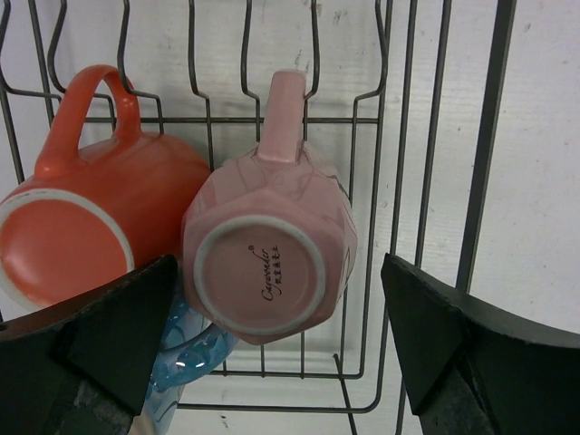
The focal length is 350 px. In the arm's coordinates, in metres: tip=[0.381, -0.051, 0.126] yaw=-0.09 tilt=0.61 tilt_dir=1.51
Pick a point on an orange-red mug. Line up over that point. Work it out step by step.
Orange-red mug: pixel (82, 217)
Where the gripper would land: (276, 278)
Error right in the picture ≈ -0.072 m
Error up in the picture ≈ 0.028 m
Picture right, in the arm's axes = (cos(yaw), sin(yaw)) = (cos(-0.09), sin(-0.09)) = (0.996, -0.090)
Picture up, in the arm's axes = (-sin(yaw), cos(yaw)) = (0.090, 0.996)
Move = error right · picture right + error up · picture up = -0.072 · (0.996, -0.090) + 0.028 · (0.090, 0.996) = (-0.069, 0.034) m
New position = tip + move = (0.381, -0.051) + (-0.069, 0.034) = (0.312, -0.017) m
Distance to move = √((-0.069)² + 0.034²) = 0.077 m
Already lined up (within 0.02 m)? 0.077 ≥ 0.02, so no
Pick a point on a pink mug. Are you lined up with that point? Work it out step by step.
Pink mug: pixel (268, 263)
Where the gripper would land: (276, 278)
Error right in the picture ≈ -0.001 m
Error up in the picture ≈ 0.014 m
Picture right, in the arm's axes = (cos(yaw), sin(yaw)) = (cos(-0.09), sin(-0.09)) = (0.996, -0.090)
Picture up, in the arm's axes = (-sin(yaw), cos(yaw)) = (0.090, 0.996)
Move = error right · picture right + error up · picture up = -0.001 · (0.996, -0.090) + 0.014 · (0.090, 0.996) = (0.000, 0.014) m
New position = tip + move = (0.381, -0.051) + (0.000, 0.014) = (0.381, -0.037) m
Distance to move = √(0.000² + 0.014²) = 0.014 m
Lined up (within 0.02 m)? 0.014 < 0.02, so yes
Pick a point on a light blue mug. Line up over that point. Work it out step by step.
Light blue mug: pixel (186, 349)
Where the gripper would land: (276, 278)
Error right in the picture ≈ -0.041 m
Error up in the picture ≈ -0.037 m
Picture right, in the arm's axes = (cos(yaw), sin(yaw)) = (cos(-0.09), sin(-0.09)) = (0.996, -0.090)
Picture up, in the arm's axes = (-sin(yaw), cos(yaw)) = (0.090, 0.996)
Move = error right · picture right + error up · picture up = -0.041 · (0.996, -0.090) + (-0.037) · (0.090, 0.996) = (-0.044, -0.033) m
New position = tip + move = (0.381, -0.051) + (-0.044, -0.033) = (0.337, -0.084) m
Distance to move = √((-0.044)² + (-0.033)²) = 0.055 m
Already lined up (within 0.02 m)? 0.055 ≥ 0.02, so no
